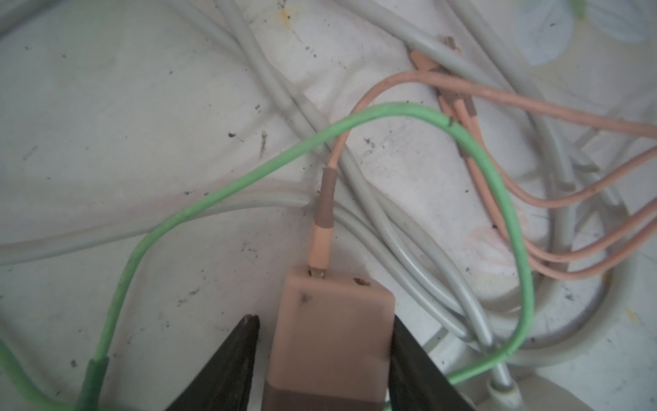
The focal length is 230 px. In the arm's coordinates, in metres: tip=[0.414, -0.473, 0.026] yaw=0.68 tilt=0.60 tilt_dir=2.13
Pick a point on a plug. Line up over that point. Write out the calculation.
Plug: pixel (331, 338)
Where the gripper would land: (318, 331)
Error right in the picture ≈ 0.002 m
Error up in the picture ≈ 0.006 m, after correcting for the viewing angle (in raw pixels, the point is below the landing spot)
Picture right, in the arm's axes = (cos(yaw), sin(yaw)) = (cos(0.68), sin(0.68)) = (0.778, 0.629)
Picture up, in the arm's axes = (-sin(yaw), cos(yaw)) = (-0.629, 0.778)
Move = error right · picture right + error up · picture up = 0.002 · (0.778, 0.629) + 0.006 · (-0.629, 0.778) = (-0.002, 0.006) m
New position = tip + move = (0.414, -0.473) + (-0.002, 0.006) = (0.412, -0.467) m
Length of the move = √((-0.002)² + 0.006²) = 0.006 m
Lined up already (within 0.02 m)? 0.006 < 0.02, so yes
